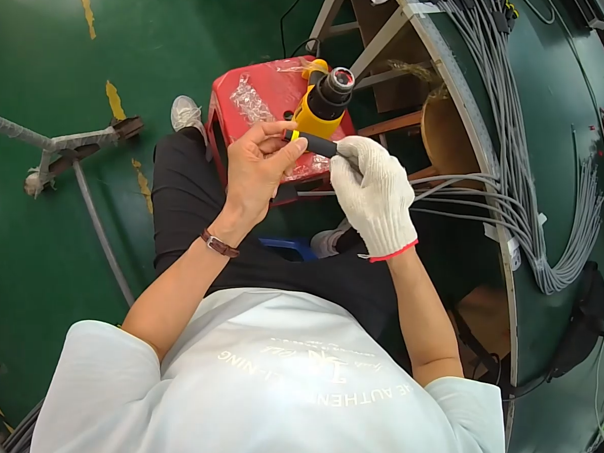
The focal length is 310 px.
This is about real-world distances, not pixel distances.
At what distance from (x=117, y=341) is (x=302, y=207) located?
2.851 ft

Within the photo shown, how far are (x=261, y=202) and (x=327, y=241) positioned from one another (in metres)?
0.69

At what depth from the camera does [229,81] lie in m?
0.59

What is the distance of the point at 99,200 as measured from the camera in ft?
3.08

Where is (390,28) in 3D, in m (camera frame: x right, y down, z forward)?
(0.222, -0.437, 0.584)

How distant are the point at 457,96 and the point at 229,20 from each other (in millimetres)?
938

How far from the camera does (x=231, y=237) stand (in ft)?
1.11

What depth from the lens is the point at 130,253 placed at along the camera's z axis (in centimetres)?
98.8

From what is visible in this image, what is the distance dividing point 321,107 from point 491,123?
278 mm

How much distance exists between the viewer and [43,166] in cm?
69.2

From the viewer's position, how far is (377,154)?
1.069 feet

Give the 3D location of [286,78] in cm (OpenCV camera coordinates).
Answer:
(-2.4, -31.7, 61.8)

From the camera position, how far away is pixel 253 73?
23.78 inches

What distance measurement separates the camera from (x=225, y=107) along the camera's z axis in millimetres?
593

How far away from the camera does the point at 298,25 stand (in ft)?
3.48

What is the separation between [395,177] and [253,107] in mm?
390

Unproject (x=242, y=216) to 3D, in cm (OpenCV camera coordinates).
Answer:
(-6.4, -1.0, 33.0)

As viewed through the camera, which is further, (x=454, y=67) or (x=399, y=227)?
(x=454, y=67)

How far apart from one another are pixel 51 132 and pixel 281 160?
129.1 cm

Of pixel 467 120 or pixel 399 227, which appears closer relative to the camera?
pixel 399 227
